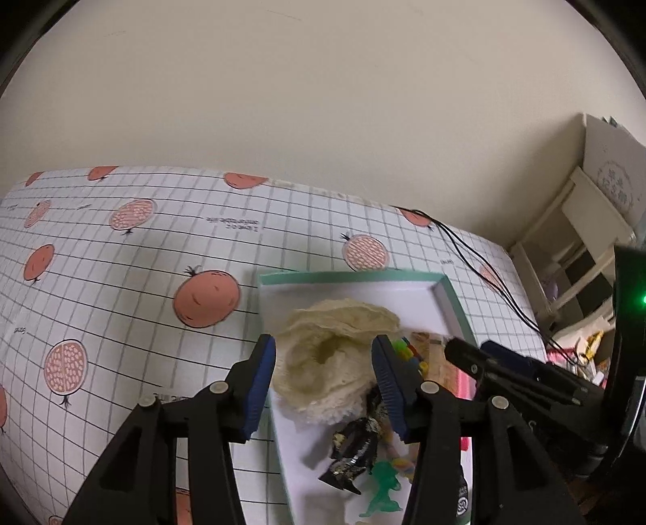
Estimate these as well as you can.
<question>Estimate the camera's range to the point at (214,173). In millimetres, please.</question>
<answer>It's 337 millimetres away.</answer>
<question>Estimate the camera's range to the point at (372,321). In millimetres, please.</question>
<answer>It's 179 millimetres away.</answer>
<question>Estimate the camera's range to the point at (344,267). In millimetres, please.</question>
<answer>It's 298 millimetres away.</answer>
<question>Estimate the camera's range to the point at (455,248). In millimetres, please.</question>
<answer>It's 392 millimetres away.</answer>
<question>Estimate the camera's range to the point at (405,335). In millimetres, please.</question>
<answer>It's 260 millimetres away.</answer>
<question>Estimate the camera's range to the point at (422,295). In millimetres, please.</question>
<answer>It's 302 millimetres away.</answer>
